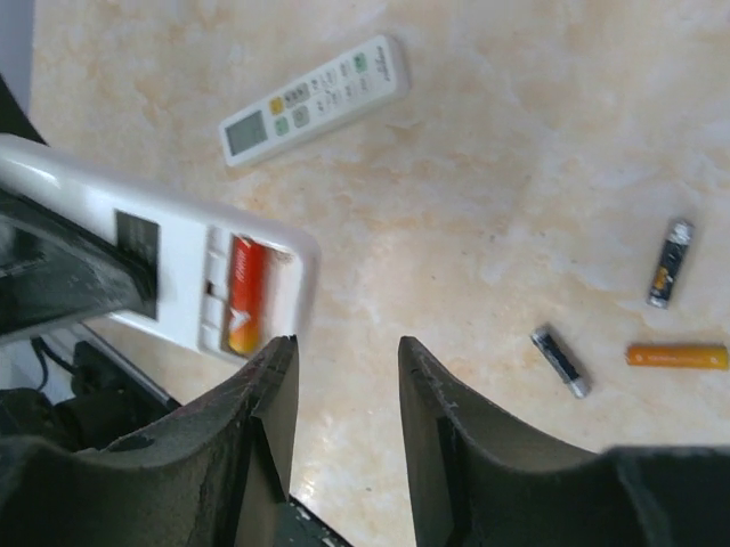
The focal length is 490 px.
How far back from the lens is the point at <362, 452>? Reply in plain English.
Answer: Estimated at 36.3 cm.
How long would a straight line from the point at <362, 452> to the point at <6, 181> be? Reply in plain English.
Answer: Best guess: 28.4 cm.
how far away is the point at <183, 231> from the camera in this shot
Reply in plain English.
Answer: I'd estimate 15.4 cm.
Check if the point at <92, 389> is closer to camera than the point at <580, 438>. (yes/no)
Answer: no
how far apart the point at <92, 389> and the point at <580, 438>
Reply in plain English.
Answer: 48.3 cm
